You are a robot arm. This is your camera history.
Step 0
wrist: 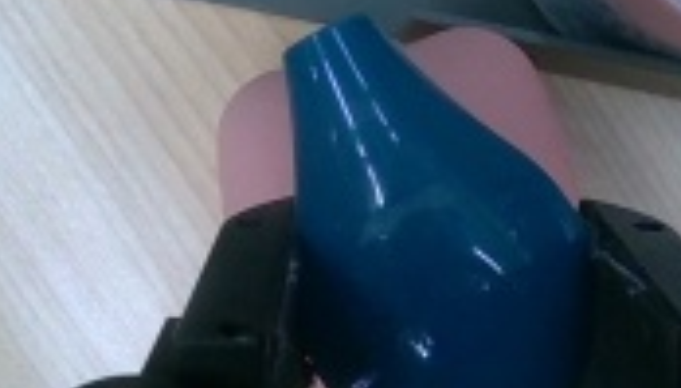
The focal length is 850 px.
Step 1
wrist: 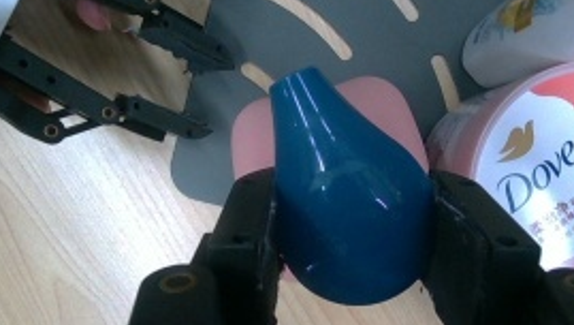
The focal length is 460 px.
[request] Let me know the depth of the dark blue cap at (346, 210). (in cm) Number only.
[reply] 9.4
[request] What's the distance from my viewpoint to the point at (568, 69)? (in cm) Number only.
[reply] 17.2
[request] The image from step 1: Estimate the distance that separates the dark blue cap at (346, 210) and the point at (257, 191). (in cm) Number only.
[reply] 1.9
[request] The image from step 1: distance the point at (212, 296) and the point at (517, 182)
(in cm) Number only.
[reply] 14.3
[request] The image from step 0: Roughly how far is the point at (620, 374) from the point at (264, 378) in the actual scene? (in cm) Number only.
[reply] 3.9
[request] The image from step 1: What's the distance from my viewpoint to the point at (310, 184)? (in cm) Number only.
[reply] 9.6
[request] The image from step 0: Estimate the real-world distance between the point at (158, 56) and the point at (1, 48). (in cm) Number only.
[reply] 4.2
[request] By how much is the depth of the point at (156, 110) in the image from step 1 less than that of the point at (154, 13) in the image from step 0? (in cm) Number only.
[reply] 3.3
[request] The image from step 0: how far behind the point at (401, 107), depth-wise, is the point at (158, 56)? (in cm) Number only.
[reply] 13.6
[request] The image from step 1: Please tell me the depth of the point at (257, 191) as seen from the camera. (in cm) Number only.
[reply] 9.8
